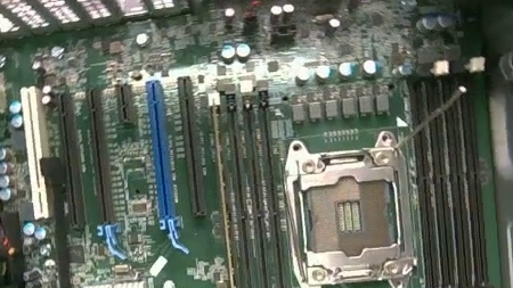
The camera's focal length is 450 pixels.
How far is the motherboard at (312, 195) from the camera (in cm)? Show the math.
Real size ≈ 30.6 cm
Endpoints: (22, 217), (491, 182)
Size in pixels = √((491 − 22)² + (217 − 182)²) = 470 px
Depth = focal length × real size / size in pixels = 450 × 30.6 / 470 = 29.3 cm
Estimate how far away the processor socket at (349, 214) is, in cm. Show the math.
Real size ≈ 8.3 cm
Endpoints: (343, 151), (356, 281)
Size in pixels = √((356 − 343)² + (281 − 151)²) = 131 px
Depth = focal length × real size / size in pixels = 450 × 8.3 / 131 = 28.5 cm
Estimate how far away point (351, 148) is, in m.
0.286
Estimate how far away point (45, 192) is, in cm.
29.2
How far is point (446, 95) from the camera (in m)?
0.277
